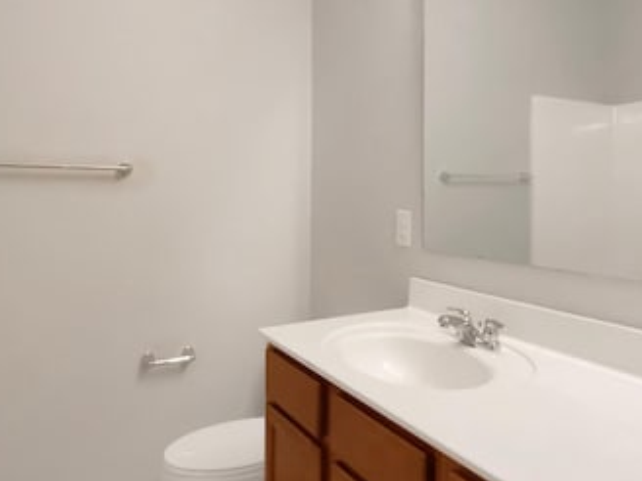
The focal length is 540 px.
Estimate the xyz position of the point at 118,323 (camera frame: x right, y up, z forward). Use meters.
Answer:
(-0.74, -0.32, 2.01)

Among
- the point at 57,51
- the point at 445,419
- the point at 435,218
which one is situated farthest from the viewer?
the point at 57,51

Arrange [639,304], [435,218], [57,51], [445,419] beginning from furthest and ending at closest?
[57,51]
[435,218]
[639,304]
[445,419]

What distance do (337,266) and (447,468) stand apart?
4.68 ft

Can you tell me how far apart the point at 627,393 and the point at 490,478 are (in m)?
0.45

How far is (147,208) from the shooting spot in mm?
2053

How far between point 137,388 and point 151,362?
0.36 feet

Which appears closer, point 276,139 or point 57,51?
point 57,51

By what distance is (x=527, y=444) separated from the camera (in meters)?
0.73

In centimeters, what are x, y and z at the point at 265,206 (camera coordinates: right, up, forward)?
(-23, 13, 227)

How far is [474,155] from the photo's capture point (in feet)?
4.93

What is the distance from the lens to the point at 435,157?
1.62 meters

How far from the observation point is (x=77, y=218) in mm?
1952

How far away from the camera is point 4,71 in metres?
1.84

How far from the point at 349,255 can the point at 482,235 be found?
28.2 inches

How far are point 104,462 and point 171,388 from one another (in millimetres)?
350

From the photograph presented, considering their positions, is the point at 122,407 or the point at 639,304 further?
the point at 122,407

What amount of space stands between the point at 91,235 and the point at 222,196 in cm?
50

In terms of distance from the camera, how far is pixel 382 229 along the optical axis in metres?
1.90

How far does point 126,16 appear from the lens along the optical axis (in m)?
2.01

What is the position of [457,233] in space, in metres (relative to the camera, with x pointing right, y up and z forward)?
(0.40, 0.02, 1.55)

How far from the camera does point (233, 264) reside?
2.21 meters

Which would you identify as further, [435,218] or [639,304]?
[435,218]
